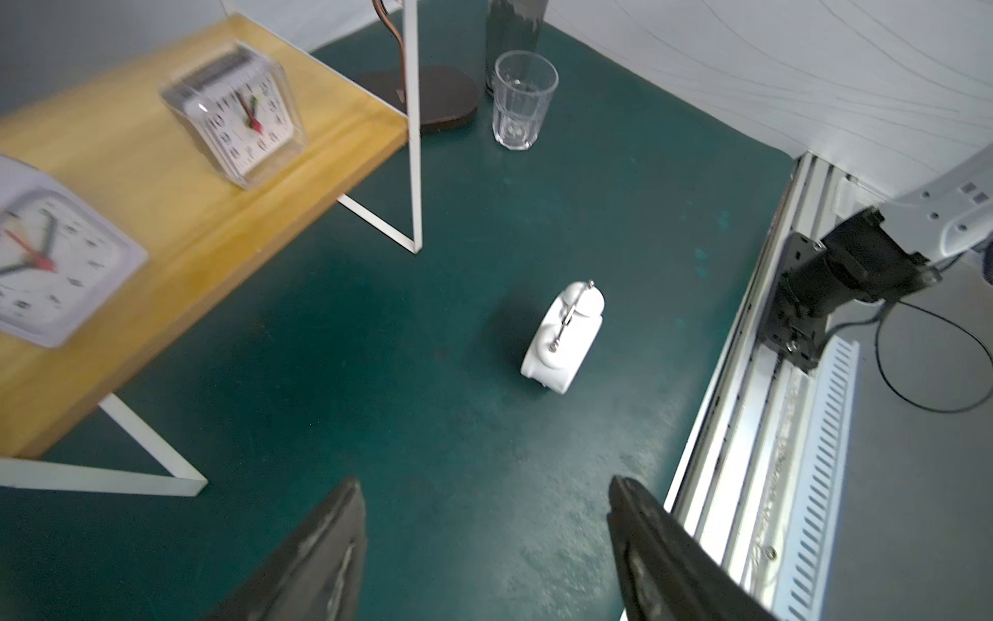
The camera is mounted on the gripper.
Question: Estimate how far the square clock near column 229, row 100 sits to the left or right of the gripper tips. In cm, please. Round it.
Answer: Left by 15cm.

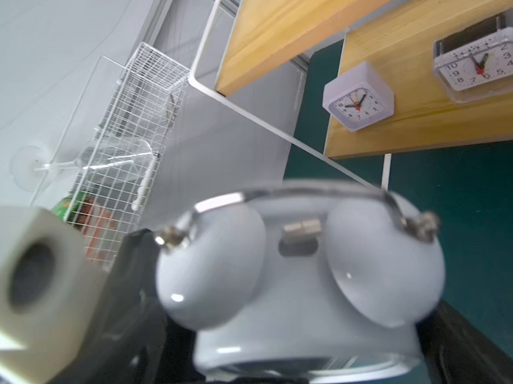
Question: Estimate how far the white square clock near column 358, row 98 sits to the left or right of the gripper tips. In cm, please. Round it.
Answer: Right by 7cm.

